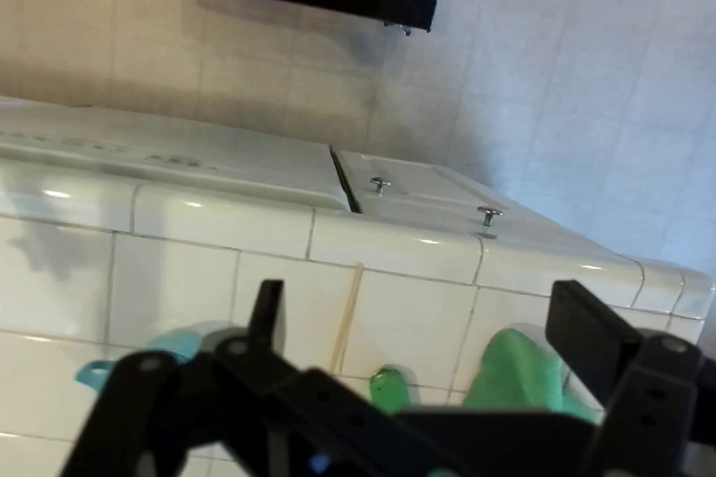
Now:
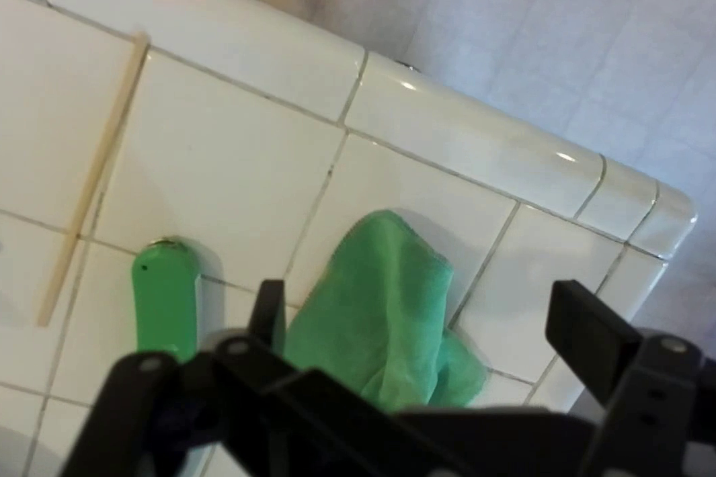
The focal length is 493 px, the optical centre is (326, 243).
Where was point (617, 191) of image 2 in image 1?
[655, 284]
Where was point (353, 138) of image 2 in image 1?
[483, 290]
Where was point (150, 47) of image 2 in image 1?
[364, 269]
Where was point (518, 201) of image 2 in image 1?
hidden
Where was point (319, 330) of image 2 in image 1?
[481, 404]
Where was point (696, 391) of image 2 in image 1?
on the gripper
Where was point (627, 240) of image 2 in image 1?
[671, 312]
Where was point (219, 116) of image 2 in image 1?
[404, 295]
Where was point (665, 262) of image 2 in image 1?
[702, 320]
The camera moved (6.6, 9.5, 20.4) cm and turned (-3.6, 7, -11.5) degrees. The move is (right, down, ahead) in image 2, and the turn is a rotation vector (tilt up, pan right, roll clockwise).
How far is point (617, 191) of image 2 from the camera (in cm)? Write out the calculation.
In image 1: (655, 284)
Lens distortion: small
Corrected for the turn = (655, 284) rotated by (3.6, -7, 11.5) degrees = (562, 306)
Parallax in y = 306 − 191 = 115 px
Pixels from centre = 306 − 243 = 63 px
Depth = (focal length × move down − pixels from centre × move ahead) ÷ parallax = (493 × 9.5 − 63 × 20.4) ÷ 115 = (4683.5 − 1285.2) ÷ 115 = 3398.3 ÷ 115 = 29.6 cm
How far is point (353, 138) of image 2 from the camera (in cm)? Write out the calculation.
In image 1: (483, 290)
Lens distortion: small
Corrected for the turn = (483, 290) rotated by (3.6, -7, 11.5) degrees = (410, 281)
Parallax in y = 281 − 138 = 143 px
Pixels from centre = 281 − 243 = 38 px
Depth = (focal length × move down − pixels from centre × move ahead) ÷ parallax = (493 × 9.5 − 38 × 20.4) ÷ 143 = (4683.5 − 775.2) ÷ 143 = 3908.3 ÷ 143 = 27.3 cm
